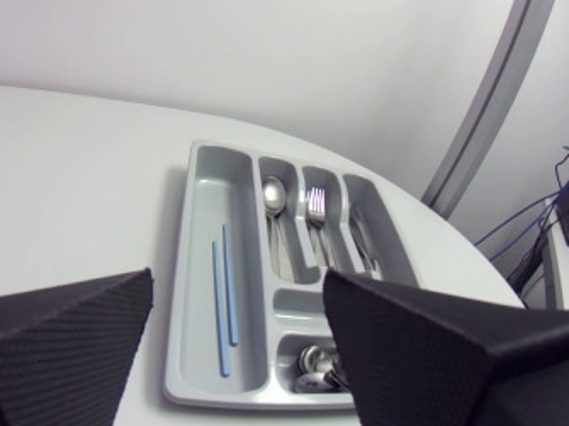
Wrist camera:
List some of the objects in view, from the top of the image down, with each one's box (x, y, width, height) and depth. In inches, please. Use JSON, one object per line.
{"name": "gray cutlery tray", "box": [165, 143, 251, 268], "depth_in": 17.9}
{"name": "silver spoon", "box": [262, 177, 25, 100], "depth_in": 21.1}
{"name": "silver fork", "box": [306, 187, 24, 79], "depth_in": 21.3}
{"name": "silver spoon", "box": [294, 372, 42, 22], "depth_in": 12.0}

